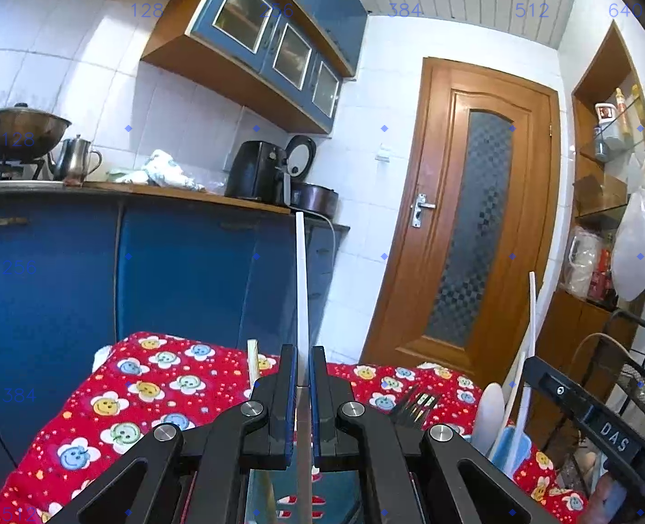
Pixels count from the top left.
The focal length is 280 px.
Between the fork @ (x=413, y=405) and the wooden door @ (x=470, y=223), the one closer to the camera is the fork.
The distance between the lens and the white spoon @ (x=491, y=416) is 0.14 metres.
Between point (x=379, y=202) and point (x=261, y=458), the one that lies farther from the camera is point (x=379, y=202).
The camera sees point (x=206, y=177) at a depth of 1.22 metres.
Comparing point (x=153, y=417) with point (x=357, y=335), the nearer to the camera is point (x=153, y=417).
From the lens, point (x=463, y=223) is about 1.32 metres away.
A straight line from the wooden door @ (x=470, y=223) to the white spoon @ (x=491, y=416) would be 1.38 metres long.
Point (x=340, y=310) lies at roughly 1.62 metres from the camera.
